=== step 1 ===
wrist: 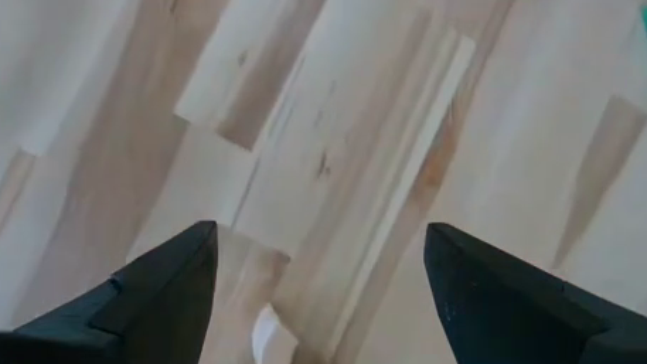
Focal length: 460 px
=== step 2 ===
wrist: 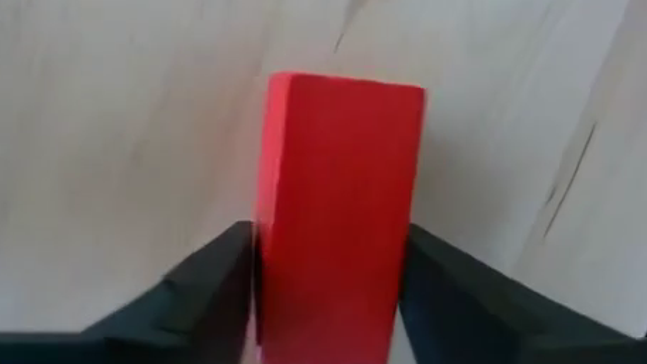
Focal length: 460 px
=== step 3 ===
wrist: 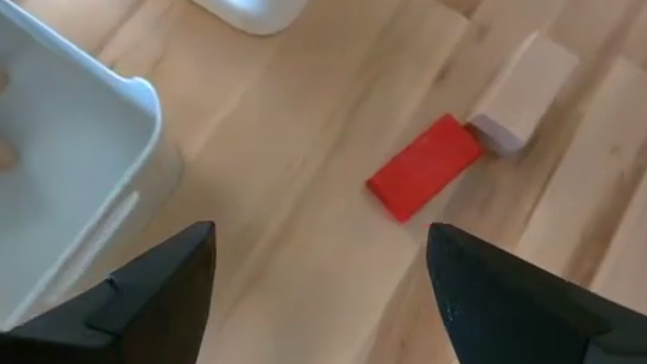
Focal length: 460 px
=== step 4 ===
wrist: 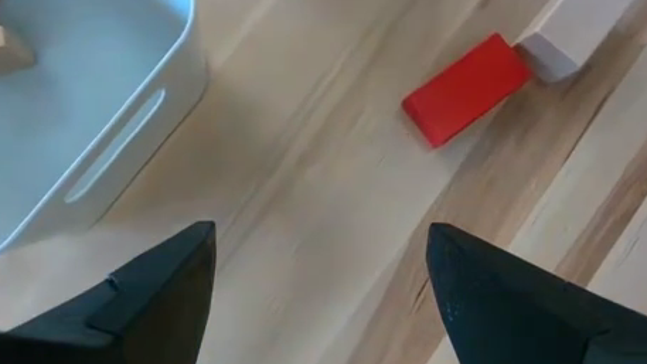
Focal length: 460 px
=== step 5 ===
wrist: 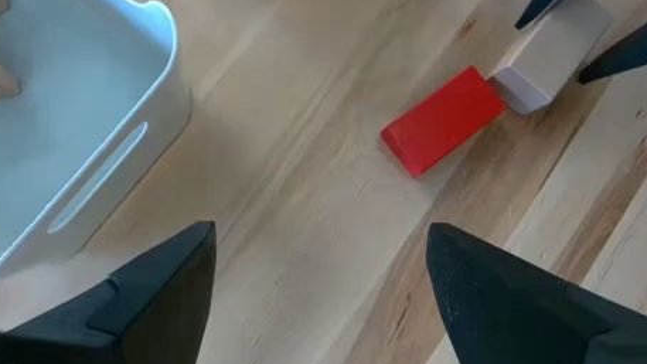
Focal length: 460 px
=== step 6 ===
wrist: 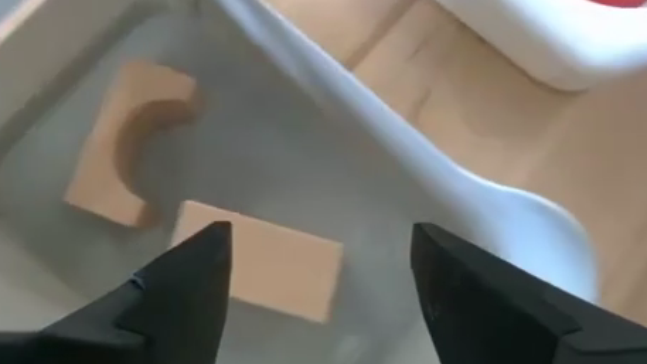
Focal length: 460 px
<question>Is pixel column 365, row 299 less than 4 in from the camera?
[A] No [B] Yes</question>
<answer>A</answer>
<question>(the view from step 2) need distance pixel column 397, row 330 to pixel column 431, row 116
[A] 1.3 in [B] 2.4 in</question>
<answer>B</answer>
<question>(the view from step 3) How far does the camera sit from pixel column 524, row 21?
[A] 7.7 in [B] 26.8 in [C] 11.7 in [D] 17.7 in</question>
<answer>C</answer>
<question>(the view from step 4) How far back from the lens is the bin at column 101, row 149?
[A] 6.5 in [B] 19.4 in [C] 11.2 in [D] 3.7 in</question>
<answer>A</answer>
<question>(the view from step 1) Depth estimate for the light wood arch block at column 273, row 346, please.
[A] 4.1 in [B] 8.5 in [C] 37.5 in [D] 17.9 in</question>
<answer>B</answer>
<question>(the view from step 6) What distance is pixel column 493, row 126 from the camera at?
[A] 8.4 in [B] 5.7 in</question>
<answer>A</answer>
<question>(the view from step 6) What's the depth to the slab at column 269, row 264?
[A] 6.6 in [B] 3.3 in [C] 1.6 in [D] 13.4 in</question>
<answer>A</answer>
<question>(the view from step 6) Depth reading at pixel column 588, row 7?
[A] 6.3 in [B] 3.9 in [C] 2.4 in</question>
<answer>A</answer>
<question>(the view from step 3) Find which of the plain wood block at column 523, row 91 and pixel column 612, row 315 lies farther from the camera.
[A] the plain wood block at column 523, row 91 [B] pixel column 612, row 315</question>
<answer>A</answer>
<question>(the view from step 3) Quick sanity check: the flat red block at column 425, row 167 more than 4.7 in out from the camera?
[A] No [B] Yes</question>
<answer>B</answer>
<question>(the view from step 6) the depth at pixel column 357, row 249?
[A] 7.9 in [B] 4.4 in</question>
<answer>A</answer>
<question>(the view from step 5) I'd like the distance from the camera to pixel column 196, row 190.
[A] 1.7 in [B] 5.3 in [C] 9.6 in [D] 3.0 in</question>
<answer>C</answer>
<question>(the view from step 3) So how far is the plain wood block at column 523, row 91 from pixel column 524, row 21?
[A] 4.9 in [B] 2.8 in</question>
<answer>B</answer>
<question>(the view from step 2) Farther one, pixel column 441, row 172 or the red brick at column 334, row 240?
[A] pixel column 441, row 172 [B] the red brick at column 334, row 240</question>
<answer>A</answer>
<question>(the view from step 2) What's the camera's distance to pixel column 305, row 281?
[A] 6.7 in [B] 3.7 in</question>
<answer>B</answer>
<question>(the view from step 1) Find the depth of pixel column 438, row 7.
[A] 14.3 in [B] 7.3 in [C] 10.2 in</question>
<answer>C</answer>
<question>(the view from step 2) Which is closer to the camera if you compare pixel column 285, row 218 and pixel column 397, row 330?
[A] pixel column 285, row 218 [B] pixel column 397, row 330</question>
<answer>A</answer>
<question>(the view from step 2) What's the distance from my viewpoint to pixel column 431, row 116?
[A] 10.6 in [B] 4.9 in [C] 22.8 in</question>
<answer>B</answer>
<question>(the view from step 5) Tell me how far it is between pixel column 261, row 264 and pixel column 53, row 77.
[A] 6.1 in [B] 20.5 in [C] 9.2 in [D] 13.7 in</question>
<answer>A</answer>
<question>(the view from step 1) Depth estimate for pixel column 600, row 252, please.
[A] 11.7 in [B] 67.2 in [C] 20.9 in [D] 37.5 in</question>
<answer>A</answer>
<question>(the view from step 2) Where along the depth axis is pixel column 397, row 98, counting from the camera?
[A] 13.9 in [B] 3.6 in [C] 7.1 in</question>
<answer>B</answer>
